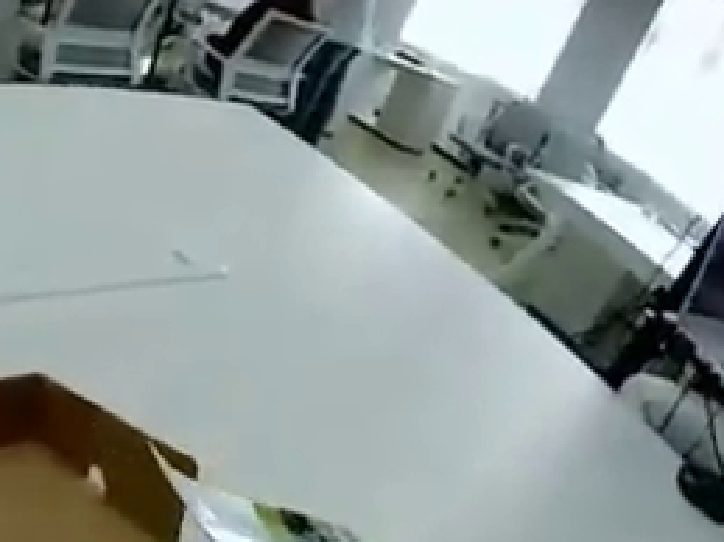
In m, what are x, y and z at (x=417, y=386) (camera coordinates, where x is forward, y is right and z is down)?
(0.551, 0.053, 0.108)

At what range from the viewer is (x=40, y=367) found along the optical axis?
366 millimetres

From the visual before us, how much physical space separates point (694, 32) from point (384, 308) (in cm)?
494.3

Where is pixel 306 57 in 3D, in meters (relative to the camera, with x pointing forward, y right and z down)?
(3.039, -0.272, -1.159)

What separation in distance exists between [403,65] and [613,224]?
3085 millimetres

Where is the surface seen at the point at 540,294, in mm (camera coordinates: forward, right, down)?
(3119, 969, 103)

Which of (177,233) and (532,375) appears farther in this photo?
(532,375)

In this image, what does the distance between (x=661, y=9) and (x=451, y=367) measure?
16.566 ft

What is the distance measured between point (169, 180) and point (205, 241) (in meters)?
0.16

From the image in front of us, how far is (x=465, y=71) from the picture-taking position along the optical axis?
534.3 centimetres

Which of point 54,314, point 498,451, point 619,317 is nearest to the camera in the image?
point 54,314

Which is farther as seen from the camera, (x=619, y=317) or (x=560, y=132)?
(x=560, y=132)

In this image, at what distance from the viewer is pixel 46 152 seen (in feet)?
2.17

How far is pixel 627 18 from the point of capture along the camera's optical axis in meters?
4.45

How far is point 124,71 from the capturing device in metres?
2.51

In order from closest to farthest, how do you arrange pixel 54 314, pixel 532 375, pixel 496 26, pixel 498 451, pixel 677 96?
pixel 54 314
pixel 498 451
pixel 532 375
pixel 677 96
pixel 496 26

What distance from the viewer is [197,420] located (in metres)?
0.39

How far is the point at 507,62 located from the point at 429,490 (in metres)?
5.31

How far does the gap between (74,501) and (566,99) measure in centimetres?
524.8

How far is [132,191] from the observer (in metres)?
0.66

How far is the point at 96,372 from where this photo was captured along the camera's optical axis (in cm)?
38.8

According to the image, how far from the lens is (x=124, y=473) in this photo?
9.21 inches

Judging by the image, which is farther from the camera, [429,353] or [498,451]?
[429,353]
